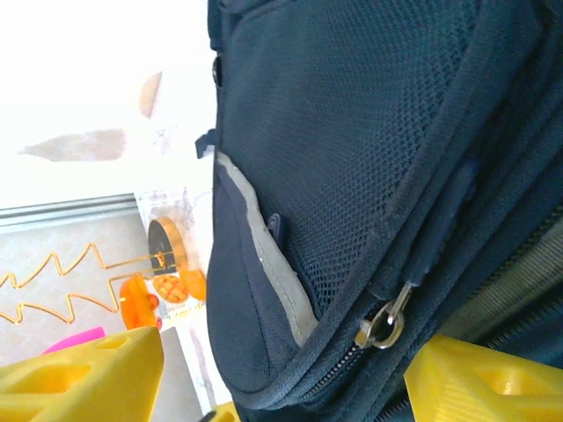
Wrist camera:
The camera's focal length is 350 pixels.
Operator: How far off is pixel x=504, y=32 from whoever took this picture? Tell me briefly.
Robot: About 7.2 cm from the camera.
Operator: Which would the camera see as farther away: pixel x=154, y=373 or pixel x=41, y=178? Answer in a sentence.
Robot: I think pixel x=41, y=178.
Operator: Looking at this photo, what's the depth of pixel x=339, y=163? Tell me briefly.
Robot: Approximately 10.8 cm.
Operator: Estimate depth: pixel x=407, y=211. Tell me briefly.
Robot: Maybe 7.8 cm.
